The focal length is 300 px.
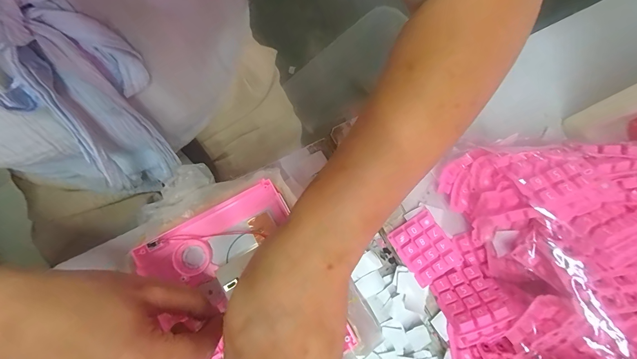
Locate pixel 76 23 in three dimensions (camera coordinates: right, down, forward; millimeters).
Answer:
(-137, -88, 169)

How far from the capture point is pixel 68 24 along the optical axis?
167 millimetres

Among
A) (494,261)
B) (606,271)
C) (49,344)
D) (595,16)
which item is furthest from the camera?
(595,16)

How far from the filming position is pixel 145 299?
0.192 m

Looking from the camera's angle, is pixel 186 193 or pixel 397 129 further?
pixel 186 193

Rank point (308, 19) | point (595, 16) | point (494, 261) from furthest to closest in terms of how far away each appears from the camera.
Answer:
point (308, 19)
point (595, 16)
point (494, 261)

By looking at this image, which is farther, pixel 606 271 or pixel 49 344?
pixel 606 271

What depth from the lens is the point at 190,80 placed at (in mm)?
236

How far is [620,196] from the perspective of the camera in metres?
0.247

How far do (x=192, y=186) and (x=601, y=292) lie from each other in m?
0.344

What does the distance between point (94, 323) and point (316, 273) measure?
12.8 cm

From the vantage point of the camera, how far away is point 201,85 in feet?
0.820

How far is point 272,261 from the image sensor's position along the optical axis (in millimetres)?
194

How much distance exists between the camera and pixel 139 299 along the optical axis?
18.8cm

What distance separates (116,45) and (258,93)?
22.1 cm

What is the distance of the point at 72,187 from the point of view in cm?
35.4

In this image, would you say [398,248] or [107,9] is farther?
[398,248]

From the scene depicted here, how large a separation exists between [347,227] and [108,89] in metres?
0.181

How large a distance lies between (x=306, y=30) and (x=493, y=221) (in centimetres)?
104.1

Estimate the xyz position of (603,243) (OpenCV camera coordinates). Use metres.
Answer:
(0.207, 0.046, 0.217)

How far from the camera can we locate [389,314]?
0.294 metres

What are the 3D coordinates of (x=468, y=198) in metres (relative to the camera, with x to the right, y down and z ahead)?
(0.147, 0.019, 0.292)

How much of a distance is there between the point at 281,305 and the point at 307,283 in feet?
0.066
